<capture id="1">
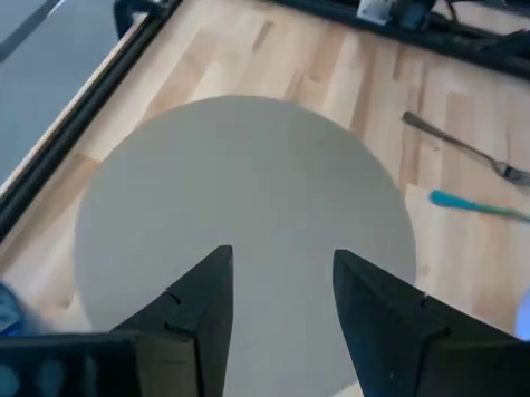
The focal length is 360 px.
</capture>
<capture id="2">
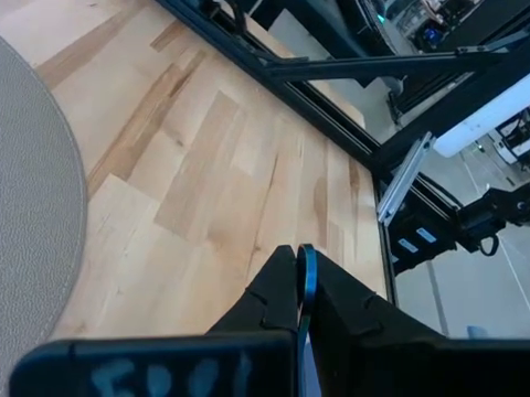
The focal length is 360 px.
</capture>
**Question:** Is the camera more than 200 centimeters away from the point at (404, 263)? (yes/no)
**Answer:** No.

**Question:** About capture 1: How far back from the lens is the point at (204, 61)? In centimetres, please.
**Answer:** Roughly 52.6 centimeters.

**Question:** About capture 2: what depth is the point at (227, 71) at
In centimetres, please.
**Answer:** Roughly 46.1 centimeters.

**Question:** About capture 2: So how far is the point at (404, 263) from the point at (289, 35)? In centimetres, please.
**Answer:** Roughly 53.8 centimeters.

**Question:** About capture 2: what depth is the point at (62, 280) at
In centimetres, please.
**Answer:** Roughly 20.5 centimeters.

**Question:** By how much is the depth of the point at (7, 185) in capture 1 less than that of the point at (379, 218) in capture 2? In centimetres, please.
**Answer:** 12.5 centimeters.

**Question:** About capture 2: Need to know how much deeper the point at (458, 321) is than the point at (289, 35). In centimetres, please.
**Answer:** Roughly 140.8 centimeters.

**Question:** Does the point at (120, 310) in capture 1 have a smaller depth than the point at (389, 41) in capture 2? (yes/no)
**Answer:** Yes.

